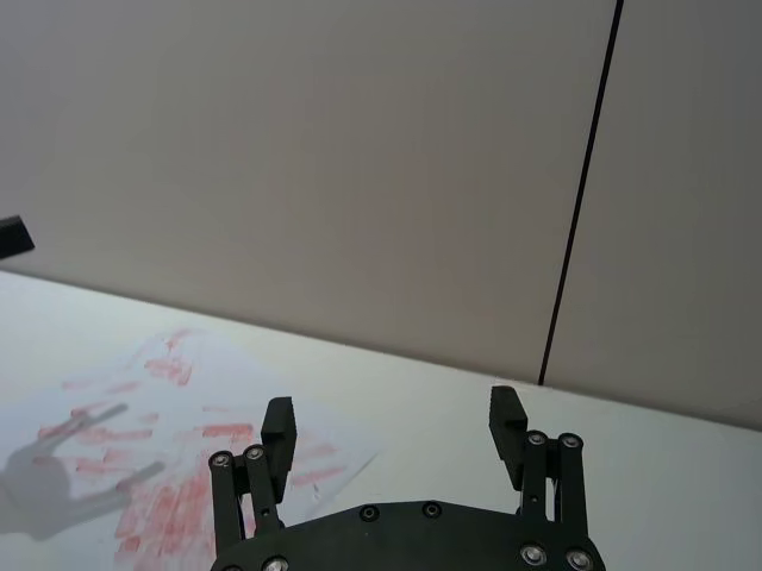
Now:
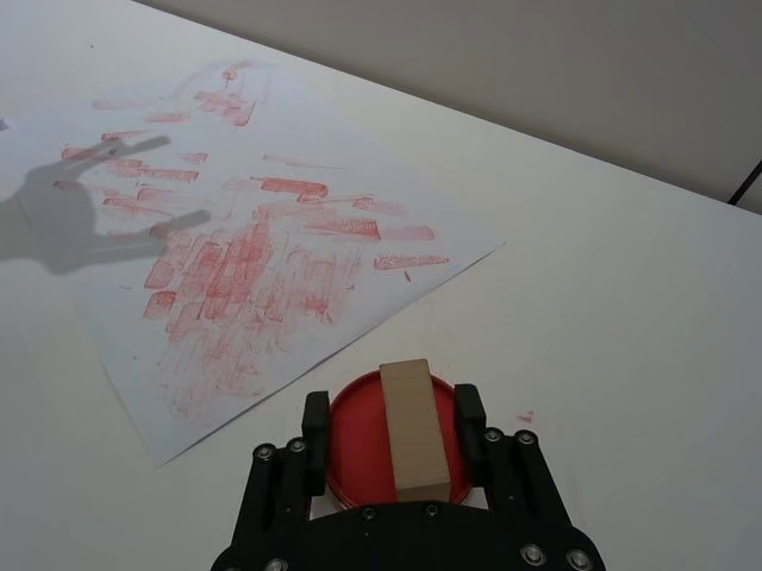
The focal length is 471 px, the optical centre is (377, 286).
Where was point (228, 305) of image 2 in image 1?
[182, 538]
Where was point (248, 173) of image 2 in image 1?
[191, 424]
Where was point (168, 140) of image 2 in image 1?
[126, 407]
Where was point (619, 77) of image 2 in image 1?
[443, 316]
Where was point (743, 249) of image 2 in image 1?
[548, 419]
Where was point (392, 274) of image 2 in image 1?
[305, 488]
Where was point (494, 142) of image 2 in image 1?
[373, 366]
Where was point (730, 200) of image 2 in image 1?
[538, 382]
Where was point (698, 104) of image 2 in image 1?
[493, 328]
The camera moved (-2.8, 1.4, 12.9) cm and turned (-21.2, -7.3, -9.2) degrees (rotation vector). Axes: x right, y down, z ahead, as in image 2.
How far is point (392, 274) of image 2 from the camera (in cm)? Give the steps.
In image 1: (305, 488)
Lens distortion: small
With the camera's turn undone = (305, 488) rotated by (21.2, 7.3, 9.2) degrees = (354, 294)
Parallax in x = 354 - 392 = -38 px
Pixels from centre = 354 - 377 = -23 px
Depth = (focal length * move right - pixels from centre * move ahead) / parallax = (471 * (-2.8) - (-23) * 12.9) / (-38) = (-1318.8 - (-296.7)) / (-38) = -1022.1 / (-38) = 26.9 cm
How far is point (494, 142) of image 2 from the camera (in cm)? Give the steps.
In image 1: (373, 366)
Lens distortion: small
With the camera's turn undone = (373, 366) rotated by (21.2, 7.3, 9.2) degrees = (435, 193)
Parallax in x = 435 - 494 = -59 px
Pixels from centre = 435 - 377 = 58 px
Depth = (focal length * move right - pixels from centre * move ahead) / parallax = (471 * (-2.8) - 58 * 12.9) / (-59) = (-1318.8 - 748.2) / (-59) = -2067 / (-59) = 35.0 cm
